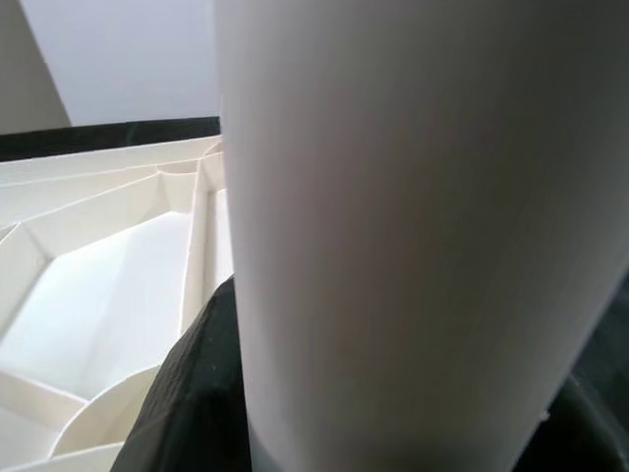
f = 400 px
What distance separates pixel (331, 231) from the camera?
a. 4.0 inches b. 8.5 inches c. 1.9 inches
c
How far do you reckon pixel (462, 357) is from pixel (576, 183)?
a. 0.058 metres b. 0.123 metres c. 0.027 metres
c
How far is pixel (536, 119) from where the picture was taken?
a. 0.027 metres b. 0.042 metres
b
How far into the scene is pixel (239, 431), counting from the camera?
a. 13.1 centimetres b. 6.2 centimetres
b
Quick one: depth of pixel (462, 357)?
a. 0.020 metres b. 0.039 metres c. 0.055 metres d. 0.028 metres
c
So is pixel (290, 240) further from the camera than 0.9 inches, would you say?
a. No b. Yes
b
